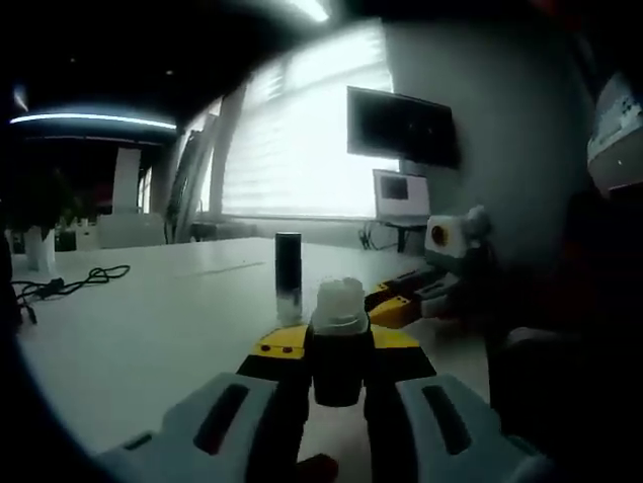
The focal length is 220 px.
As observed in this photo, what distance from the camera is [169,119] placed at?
9.521ft

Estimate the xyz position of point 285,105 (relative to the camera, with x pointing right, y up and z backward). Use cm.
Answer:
(-34.9, 124.5, -167.4)

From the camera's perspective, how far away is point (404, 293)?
21.4 cm

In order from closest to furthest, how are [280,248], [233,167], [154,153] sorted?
[280,248]
[233,167]
[154,153]

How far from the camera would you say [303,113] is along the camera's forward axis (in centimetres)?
156.5

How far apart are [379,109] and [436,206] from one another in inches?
23.66

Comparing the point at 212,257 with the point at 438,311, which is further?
the point at 212,257

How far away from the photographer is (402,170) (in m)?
1.14

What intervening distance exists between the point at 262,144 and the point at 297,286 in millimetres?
1924

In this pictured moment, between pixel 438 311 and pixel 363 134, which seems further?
pixel 363 134

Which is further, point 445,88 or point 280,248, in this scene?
point 445,88

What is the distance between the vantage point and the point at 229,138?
2.20 metres

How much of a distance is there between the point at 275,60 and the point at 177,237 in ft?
7.38

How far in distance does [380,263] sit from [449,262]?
46.7cm

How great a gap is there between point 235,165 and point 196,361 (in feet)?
7.60

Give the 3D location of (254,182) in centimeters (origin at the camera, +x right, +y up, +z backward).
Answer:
(-64.7, 56.0, -194.1)

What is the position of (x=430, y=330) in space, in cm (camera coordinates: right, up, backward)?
(14.7, -12.3, -24.6)

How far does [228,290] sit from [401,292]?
339mm

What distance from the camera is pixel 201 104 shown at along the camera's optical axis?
2.77 meters

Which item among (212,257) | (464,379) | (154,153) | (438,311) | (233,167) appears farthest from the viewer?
(154,153)

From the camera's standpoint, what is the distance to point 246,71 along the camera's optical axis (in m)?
2.02

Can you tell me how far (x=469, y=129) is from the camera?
0.86 meters

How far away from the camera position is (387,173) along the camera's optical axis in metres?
0.98
